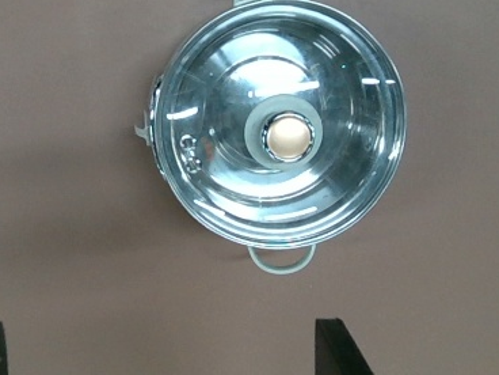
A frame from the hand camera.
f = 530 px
In reality, the lidded pot near (277,137) is 23.7 centimetres wide.
The z-distance from the camera to the lidded pot near (277,137) is 45.2 centimetres.
